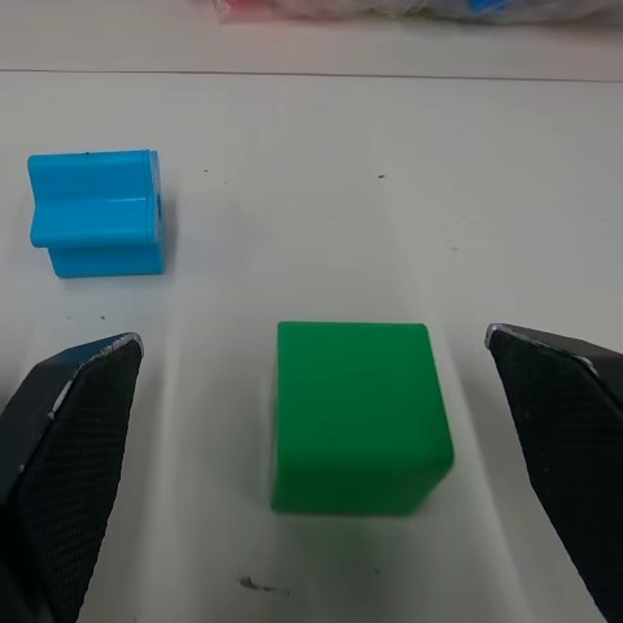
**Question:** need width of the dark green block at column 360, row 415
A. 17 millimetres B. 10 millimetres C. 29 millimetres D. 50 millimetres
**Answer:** C.

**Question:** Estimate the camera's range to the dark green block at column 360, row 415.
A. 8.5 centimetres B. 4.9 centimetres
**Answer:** A.

